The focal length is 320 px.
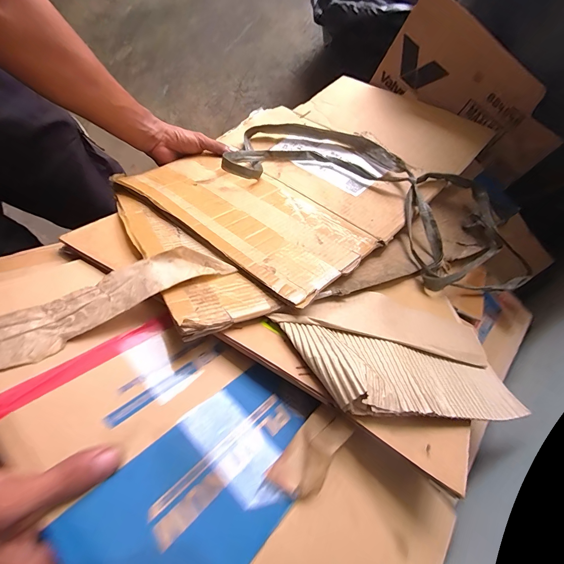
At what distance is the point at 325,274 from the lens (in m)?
0.382

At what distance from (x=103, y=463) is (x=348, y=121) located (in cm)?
72.4

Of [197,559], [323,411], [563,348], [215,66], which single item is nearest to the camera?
[197,559]

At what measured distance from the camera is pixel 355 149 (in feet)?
1.938

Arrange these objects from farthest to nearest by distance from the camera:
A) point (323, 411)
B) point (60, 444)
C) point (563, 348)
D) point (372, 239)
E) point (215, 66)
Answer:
point (215, 66)
point (563, 348)
point (372, 239)
point (323, 411)
point (60, 444)

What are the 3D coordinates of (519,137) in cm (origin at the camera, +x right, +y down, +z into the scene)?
(44.9, -27.3, 61.0)

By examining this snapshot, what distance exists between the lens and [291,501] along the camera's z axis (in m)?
0.251

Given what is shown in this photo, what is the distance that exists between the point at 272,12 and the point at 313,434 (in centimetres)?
169.9

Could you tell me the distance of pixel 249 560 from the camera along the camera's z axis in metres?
0.222

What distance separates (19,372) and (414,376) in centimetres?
36.4

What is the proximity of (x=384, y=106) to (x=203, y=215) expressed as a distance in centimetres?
51.0

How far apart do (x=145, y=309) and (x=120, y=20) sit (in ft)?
5.637

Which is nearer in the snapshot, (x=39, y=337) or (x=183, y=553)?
(x=183, y=553)

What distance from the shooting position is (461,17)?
1.862 ft

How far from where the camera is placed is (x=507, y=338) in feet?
1.621

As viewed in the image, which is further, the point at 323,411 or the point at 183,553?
the point at 323,411

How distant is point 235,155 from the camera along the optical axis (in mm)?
525

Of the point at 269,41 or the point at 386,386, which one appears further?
the point at 269,41

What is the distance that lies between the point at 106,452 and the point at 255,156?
1.542ft

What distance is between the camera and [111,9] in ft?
4.740

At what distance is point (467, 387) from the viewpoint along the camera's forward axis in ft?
1.138

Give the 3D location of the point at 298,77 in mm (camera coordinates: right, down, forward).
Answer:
(68, -820, 1295)

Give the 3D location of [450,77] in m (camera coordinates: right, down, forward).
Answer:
(0.337, -0.409, 0.644)
